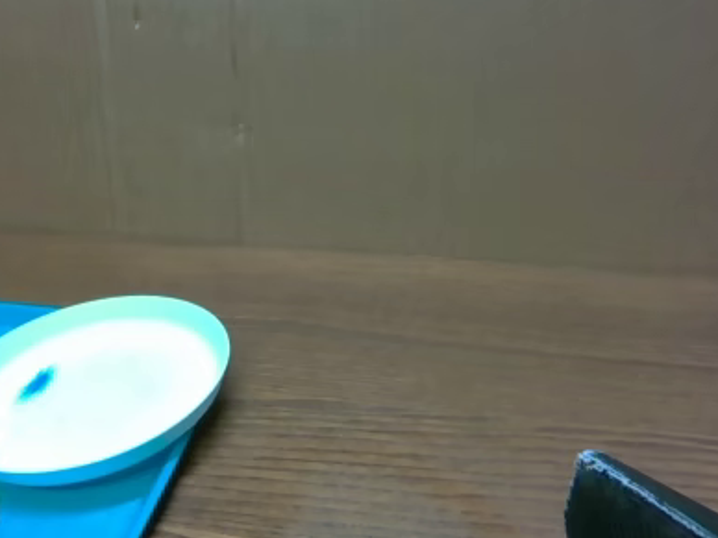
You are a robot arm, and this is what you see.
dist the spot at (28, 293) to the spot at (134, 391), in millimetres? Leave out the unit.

219

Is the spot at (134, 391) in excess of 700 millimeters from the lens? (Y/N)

N.

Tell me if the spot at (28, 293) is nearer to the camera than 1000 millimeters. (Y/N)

Y.

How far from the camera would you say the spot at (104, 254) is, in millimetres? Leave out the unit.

614

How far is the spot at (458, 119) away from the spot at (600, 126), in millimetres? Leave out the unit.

125

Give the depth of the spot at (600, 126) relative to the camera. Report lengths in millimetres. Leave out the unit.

571

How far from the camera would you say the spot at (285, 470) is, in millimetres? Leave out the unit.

352

